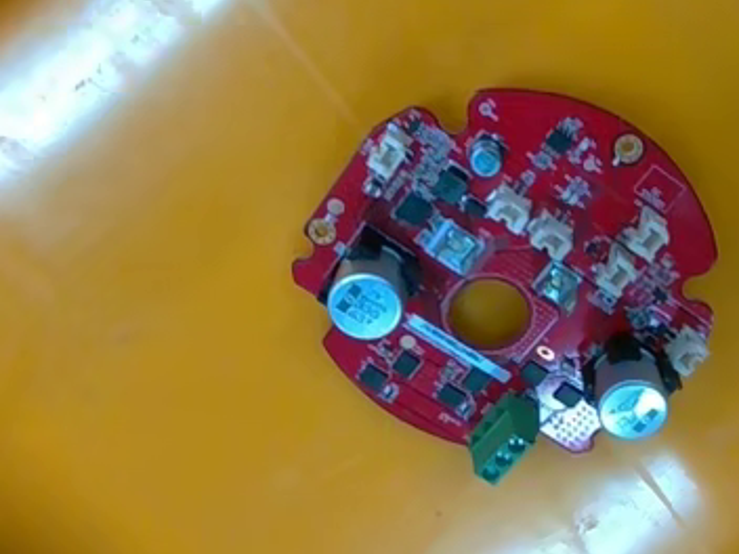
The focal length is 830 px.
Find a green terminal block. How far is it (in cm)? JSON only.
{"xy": [513, 424], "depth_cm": 18.9}
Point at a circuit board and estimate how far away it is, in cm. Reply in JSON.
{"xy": [593, 229], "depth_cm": 18.1}
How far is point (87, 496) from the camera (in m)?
0.21
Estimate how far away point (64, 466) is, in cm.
20.4
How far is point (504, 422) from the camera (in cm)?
19.1
